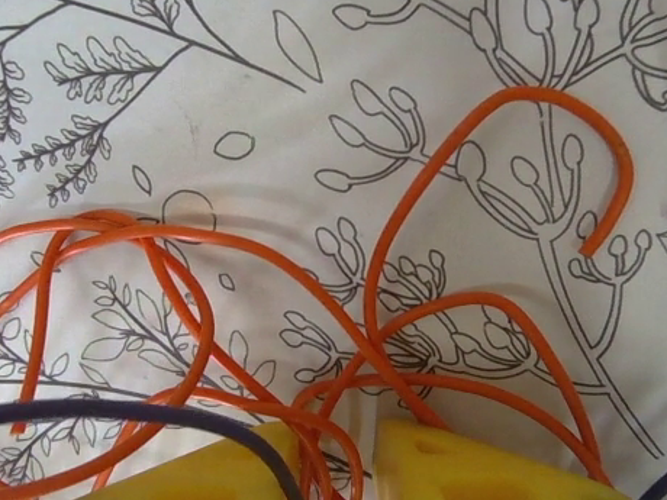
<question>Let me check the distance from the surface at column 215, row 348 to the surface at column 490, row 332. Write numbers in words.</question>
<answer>Four centimetres.</answer>
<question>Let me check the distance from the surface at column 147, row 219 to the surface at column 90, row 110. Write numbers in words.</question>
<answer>Two centimetres.</answer>
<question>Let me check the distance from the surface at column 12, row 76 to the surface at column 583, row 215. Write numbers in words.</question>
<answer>Nine centimetres.</answer>
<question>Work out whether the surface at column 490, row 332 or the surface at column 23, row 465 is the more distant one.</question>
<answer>The surface at column 23, row 465.</answer>
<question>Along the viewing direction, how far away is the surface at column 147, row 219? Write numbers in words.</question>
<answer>Nine centimetres.</answer>
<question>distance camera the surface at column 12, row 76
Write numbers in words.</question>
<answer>Nine centimetres.</answer>
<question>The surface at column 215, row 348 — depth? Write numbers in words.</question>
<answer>Nine centimetres.</answer>
